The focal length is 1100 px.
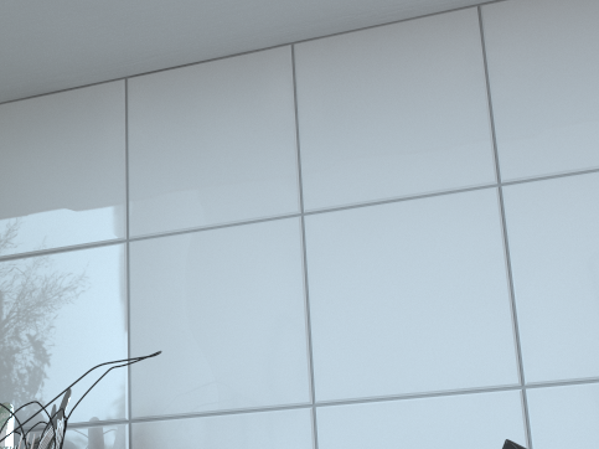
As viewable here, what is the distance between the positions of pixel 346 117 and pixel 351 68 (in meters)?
0.05

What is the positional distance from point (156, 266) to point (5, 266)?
0.18 m

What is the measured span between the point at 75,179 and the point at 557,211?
0.49m

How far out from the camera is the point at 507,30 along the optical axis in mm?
1072

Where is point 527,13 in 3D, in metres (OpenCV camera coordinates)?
(0.21, -0.20, 1.07)

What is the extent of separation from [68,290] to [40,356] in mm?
74

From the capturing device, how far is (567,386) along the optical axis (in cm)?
96

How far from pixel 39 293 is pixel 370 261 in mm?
352

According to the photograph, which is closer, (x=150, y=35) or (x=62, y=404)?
(x=62, y=404)

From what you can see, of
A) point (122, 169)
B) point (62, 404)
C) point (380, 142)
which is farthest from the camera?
point (122, 169)

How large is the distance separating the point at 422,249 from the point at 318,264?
0.10 meters

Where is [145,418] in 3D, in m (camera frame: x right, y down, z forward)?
(-0.15, 0.19, 1.06)

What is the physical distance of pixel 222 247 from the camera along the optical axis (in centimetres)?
109

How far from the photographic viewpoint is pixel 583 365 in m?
0.96

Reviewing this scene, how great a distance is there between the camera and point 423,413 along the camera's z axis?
99cm

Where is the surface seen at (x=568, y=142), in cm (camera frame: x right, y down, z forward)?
(24, -7, 102)

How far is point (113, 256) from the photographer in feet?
3.68

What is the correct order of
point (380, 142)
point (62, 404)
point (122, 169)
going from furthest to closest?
point (122, 169) > point (380, 142) > point (62, 404)

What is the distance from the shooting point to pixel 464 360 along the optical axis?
991mm

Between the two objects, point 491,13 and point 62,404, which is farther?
point 491,13

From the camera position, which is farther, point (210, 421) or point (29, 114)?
point (29, 114)

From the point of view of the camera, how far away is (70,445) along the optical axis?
3.52ft

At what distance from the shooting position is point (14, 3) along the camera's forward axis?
3.35 feet
